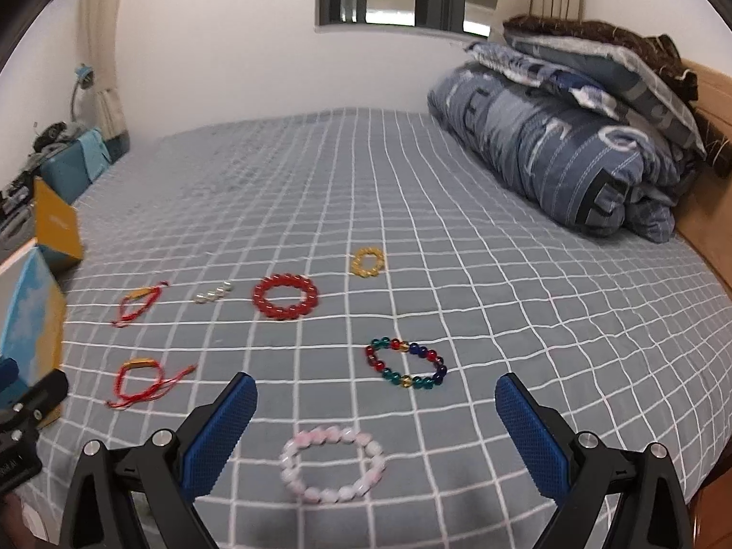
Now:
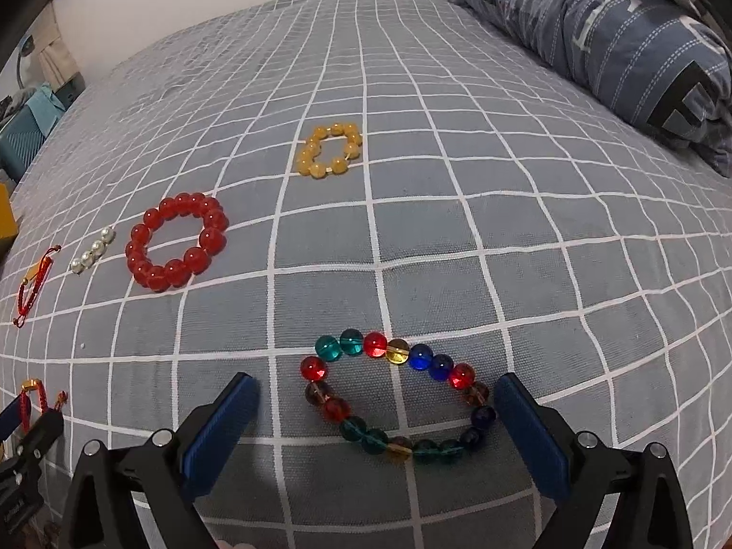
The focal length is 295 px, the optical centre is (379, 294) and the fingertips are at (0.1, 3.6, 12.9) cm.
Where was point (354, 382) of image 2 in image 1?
[387, 357]
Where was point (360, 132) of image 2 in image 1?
[383, 253]
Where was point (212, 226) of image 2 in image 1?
[312, 293]
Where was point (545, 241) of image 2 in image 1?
[475, 306]
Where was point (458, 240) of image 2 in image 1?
[430, 306]
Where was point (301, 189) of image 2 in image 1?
[356, 281]
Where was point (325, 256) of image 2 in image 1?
[371, 311]
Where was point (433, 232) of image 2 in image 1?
[420, 303]
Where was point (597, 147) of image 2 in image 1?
[520, 253]
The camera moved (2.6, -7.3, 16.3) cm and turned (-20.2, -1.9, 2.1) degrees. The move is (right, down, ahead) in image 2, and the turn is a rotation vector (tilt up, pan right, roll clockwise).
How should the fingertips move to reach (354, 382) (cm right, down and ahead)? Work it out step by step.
Same point in image 1: (387, 357)
Lens distortion: small
Without the rotation = (387, 357) rotated by (20.2, 1.9, -2.1) degrees = (397, 251)
Disparity in y = 251 - 382 = -131 px
Pixels from centre = 251 - 294 = -43 px
Depth = (focal length * move down - pixels from centre * move ahead) / disparity = (295 * (-7.3) - (-43) * 16.3) / (-131) = (-2153.5 - (-700.9)) / (-131) = -1452.6 / (-131) = 11.1 cm
Right of the camera = (x - centre x) * depth / focal length = (354 - 379) * 11.1 / 295 = -0.9 cm
Down from the camera = (y - centre y) * depth / focal length = (382 - 294) * 11.1 / 295 = 3.3 cm
From the fingertips = (right, down, depth) - fingertips = (-0.9, 3.3, 11.1) - (0.1, 3.6, 12.9) = (-1.0, -0.3, -1.8) cm
Between the fingers? yes
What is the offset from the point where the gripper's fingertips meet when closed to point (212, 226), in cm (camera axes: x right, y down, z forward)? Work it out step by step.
Same point in image 1: (312, 293)
Lens distortion: too large to triangulate
Depth by eye ≈ 13.9 cm
Right of the camera ≈ -9.1 cm
Down from the camera ≈ -3.7 cm
From the fingertips = (right, down, depth) - fingertips = (-9.1, -3.7, 13.9) - (0.1, 3.6, 12.9) = (-9.2, -7.3, 1.0) cm
Between the fingers? no
